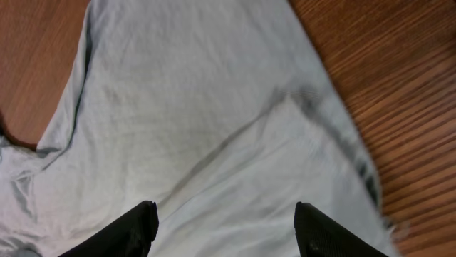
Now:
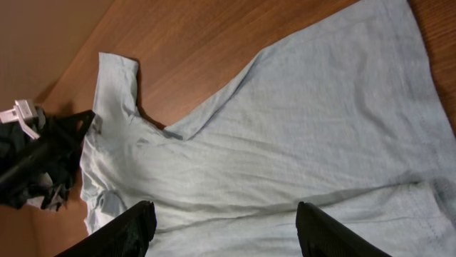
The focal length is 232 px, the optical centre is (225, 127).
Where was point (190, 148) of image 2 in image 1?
[73, 155]
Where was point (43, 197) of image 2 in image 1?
out of view
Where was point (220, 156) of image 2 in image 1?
[105, 151]
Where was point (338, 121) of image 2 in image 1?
[197, 58]
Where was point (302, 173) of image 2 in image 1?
[187, 134]
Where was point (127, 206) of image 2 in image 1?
[42, 251]
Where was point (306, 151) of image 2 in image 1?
[181, 107]
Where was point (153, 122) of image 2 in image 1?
[24, 142]
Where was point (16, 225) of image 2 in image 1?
out of view
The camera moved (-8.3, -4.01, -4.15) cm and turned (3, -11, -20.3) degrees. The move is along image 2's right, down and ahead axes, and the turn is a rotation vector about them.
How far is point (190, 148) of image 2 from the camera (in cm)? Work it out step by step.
In image 1: (73, 155)
Lens distortion: small
Without the rotation = (73, 155) rotated by (-3, 11, 20.3) degrees = (127, 122)
Disparity in x = 127 - 190 = -63 px
Pixels from centre = 127 - 225 = -98 px
Depth = (focal length · move right - pixels from centre · move ahead) / disparity = (232 · (-8.3) - (-98) · (-4.15)) / (-63) = (-1925.6 - 406.7) / (-63) = -2332.3 / (-63) = 37.0 cm
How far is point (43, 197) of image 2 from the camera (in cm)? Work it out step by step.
In image 1: out of view, so can't triangulate
Depth by eye ≈ 58.8 cm
